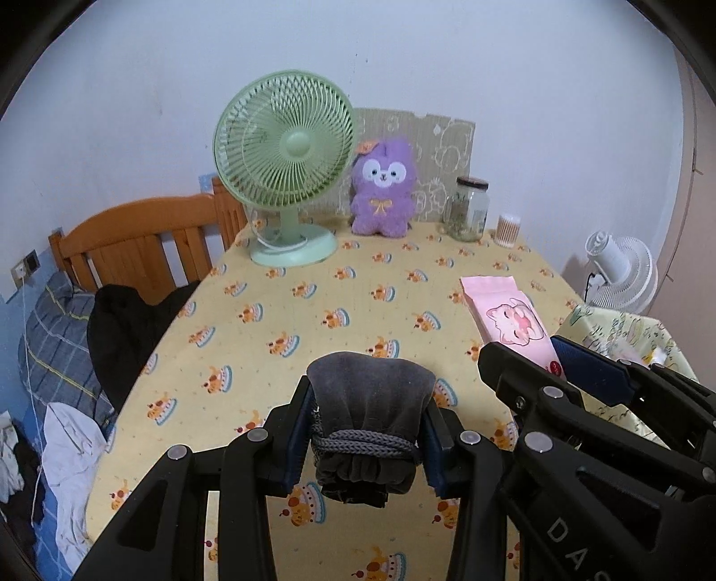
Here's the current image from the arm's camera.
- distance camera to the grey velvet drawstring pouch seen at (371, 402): 9.0 cm
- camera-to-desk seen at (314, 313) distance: 36.4 cm
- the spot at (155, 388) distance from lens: 24.5 cm
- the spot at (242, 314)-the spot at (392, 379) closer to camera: the spot at (392, 379)
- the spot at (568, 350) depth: 10.6 cm
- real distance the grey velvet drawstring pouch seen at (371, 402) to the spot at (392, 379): 1.3 cm
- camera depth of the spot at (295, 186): 35.8 cm
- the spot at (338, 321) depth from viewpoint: 35.1 cm
